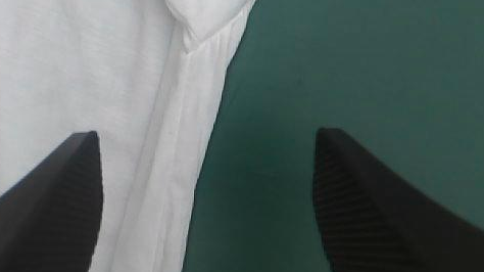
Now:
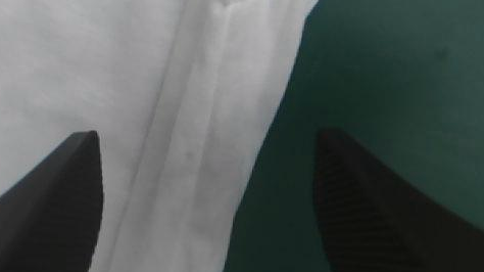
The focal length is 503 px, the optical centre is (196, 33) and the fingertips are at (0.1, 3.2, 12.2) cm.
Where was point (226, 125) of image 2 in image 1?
[190, 116]
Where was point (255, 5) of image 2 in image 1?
[202, 52]
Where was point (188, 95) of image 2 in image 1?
[169, 101]
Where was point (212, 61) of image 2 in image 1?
[182, 81]
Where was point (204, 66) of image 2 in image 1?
[178, 84]
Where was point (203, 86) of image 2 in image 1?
[177, 95]
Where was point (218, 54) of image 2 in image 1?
[184, 78]
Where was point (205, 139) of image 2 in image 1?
[179, 124]
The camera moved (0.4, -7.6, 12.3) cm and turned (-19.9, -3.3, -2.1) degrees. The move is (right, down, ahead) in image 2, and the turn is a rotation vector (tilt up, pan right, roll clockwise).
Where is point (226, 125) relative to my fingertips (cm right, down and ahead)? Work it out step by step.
Same point in image 1: (190, 116)
Lens distortion: small
With the camera's turn undone = (190, 116) rotated by (19.9, 3.3, 2.1) degrees = (219, -60)
Shift in y = -60 − 125 = -185 px
Pixels from centre = -60 − 33 = -93 px
Depth = (focal length × move down − pixels from centre × move ahead) ÷ shift = (503 × (-7.6) − (-93) × 12.3) ÷ (-185) = (-3822.8 − (-1143.9)) ÷ (-185) = -2678.9 ÷ (-185) = 14.5 cm
Right of the camera = (x − centre x) × depth ÷ focal length = (226 − 196) × 14.5 ÷ 503 = 0.9 cm
Down from the camera = (y − centre y) × depth ÷ focal length = (125 − 33) × 14.5 ÷ 503 = 2.7 cm
Offset = (right, down, depth) − fingertips = (0.9, 2.7, 14.5) − (0.1, 3.2, 12.2) = (0.8, -0.5, 2.3) cm
Between the fingers? no
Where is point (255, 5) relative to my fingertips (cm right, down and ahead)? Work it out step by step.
Same point in image 1: (202, 52)
Lens distortion: small
With the camera's turn undone = (202, 52) rotated by (19.9, 3.3, 2.1) degrees = (235, -127)
Shift in y = -127 − 5 = -132 px
Pixels from centre = -127 − 33 = -160 px
Depth = (focal length × move down − pixels from centre × move ahead) ÷ shift = (503 × (-7.6) − (-160) × 12.3) ÷ (-132) = (-3822.8 − (-1968)) ÷ (-132) = -1854.8 ÷ (-132) = 14.1 cm
Right of the camera = (x − centre x) × depth ÷ focal length = (255 − 196) × 14.1 ÷ 503 = 1.7 cm
Down from the camera = (y − centre y) × depth ÷ focal length = (5 − 33) × 14.1 ÷ 503 = -0.8 cm
Offset = (right, down, depth) − fingertips = (1.7, -0.8, 14.1) − (0.1, 3.2, 12.2) = (1.6, -4.0, 1.9) cm
Between the fingers? no
